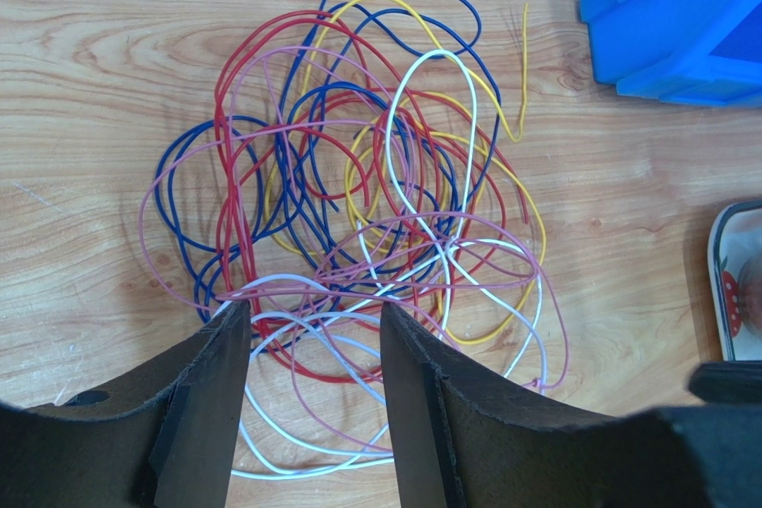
Question: Would lining up on the blue plastic bin at pixel (675, 46) mean heading right?
Answer: yes

Question: Along the gripper's axis, how far is the blue plastic bin at pixel (675, 46) ahead of the jaws?
Answer: 181mm

Question: gap between jaw tips and the white strawberry tray at pixel (735, 240)?
Answer: 388mm

